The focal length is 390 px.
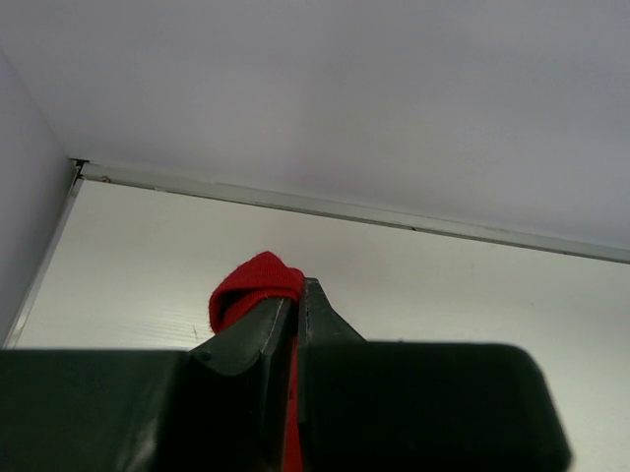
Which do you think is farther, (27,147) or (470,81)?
(27,147)

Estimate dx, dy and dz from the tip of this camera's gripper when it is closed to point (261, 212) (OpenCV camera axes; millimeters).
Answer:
(-66, -59, 406)

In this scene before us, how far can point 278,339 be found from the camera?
0.283 ft

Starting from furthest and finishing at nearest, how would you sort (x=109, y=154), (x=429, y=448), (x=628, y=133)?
1. (x=109, y=154)
2. (x=628, y=133)
3. (x=429, y=448)

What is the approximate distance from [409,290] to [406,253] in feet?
0.189

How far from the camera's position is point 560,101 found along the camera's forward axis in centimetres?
38.5

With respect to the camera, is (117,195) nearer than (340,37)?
No

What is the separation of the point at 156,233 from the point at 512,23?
45.9 cm

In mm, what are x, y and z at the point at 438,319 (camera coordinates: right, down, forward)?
(175, 106, 527)

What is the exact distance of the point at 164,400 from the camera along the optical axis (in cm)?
3.1

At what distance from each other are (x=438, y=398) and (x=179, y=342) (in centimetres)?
47.3

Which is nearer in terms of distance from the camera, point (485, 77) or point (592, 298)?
point (485, 77)

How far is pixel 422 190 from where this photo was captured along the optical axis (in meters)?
0.540

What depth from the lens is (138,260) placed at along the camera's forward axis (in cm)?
49.6

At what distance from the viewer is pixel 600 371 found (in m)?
0.533

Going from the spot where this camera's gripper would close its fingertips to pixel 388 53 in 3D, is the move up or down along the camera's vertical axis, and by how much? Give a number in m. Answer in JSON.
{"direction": "up", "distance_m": 0.192}

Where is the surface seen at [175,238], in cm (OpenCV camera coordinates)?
(-18.2, -0.5, 51.7)

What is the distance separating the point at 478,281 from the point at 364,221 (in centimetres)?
18.9

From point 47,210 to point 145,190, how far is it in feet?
0.406

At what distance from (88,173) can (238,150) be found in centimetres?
22.8

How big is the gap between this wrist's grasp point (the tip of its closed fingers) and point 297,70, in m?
0.297

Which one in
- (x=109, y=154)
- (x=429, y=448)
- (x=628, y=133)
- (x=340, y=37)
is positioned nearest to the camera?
(x=429, y=448)

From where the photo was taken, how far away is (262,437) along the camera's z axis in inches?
2.56

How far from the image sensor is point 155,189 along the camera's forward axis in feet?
1.793

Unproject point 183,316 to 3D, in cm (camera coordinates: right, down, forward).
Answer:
(-15.8, 9.1, 47.4)

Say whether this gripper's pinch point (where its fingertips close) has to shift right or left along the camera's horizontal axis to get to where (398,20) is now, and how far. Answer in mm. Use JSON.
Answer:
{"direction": "right", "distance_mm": 80}

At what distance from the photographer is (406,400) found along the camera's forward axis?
0.031 m
